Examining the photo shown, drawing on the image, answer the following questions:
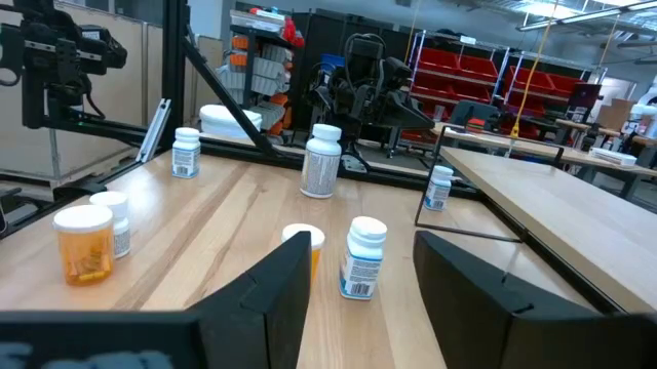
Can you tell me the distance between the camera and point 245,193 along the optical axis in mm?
582

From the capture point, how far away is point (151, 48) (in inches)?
104.79

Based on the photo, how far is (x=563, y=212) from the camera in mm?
316

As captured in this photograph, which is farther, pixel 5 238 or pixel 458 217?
pixel 458 217

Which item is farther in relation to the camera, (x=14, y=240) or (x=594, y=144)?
(x=594, y=144)

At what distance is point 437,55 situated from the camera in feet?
12.310

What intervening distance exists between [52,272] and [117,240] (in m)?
0.060

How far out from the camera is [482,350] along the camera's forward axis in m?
0.066

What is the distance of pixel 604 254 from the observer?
0.234 metres

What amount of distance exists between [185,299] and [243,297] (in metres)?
0.300

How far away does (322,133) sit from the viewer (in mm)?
584

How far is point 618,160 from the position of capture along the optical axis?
96.42 inches

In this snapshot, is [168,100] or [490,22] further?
[490,22]

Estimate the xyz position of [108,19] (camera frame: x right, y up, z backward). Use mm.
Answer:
(-1452, 1086, -2152)

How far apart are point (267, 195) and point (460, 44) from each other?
3.990 m

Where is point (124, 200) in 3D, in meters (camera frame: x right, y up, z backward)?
(-0.215, -0.016, -0.346)

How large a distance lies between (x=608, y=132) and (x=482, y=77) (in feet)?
4.615

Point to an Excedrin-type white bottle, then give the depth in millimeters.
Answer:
(361, 255), 347 millimeters
